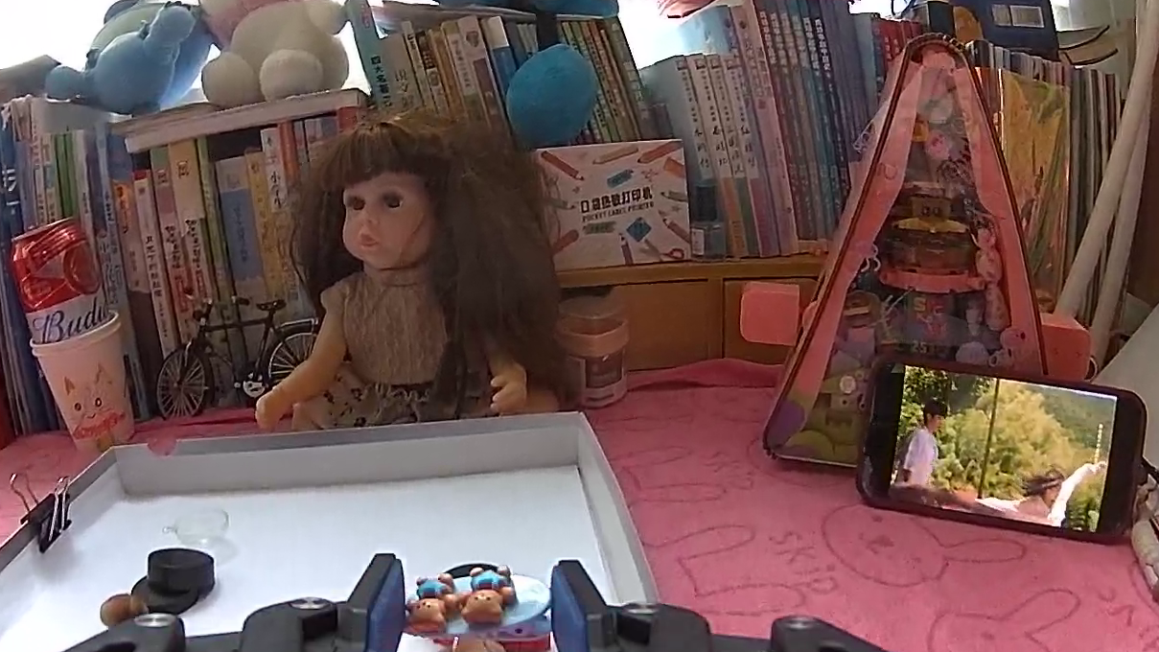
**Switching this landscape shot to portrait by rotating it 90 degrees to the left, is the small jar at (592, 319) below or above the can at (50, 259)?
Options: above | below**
above

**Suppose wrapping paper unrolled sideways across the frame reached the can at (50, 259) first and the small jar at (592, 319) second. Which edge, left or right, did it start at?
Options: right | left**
left

